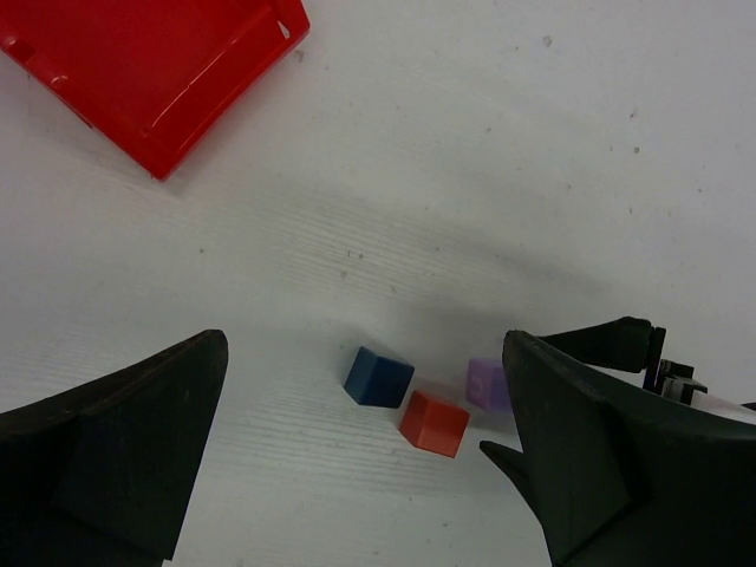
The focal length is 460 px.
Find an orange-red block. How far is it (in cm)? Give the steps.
Position in the image: (434, 424)
Edge pixels: (405, 414), (462, 435)
Size in pixels = sqrt((462 - 405)^2 + (435 - 414)^2) = 61 px
Physical size ≈ 3.8 cm
Depth = focal length * physical size / size in pixels = 460 * 3.8 / 61 = 28.7 cm
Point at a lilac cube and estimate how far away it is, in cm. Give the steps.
Position in the image: (487, 390)
Edge pixels: (488, 359), (488, 410)
Size in pixels = 410 - 359 = 51 px
Physical size ≈ 3.3 cm
Depth = focal length * physical size / size in pixels = 460 * 3.3 / 51 = 29.8 cm
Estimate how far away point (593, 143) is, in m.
0.342
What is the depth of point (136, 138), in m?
0.211
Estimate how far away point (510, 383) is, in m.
0.145
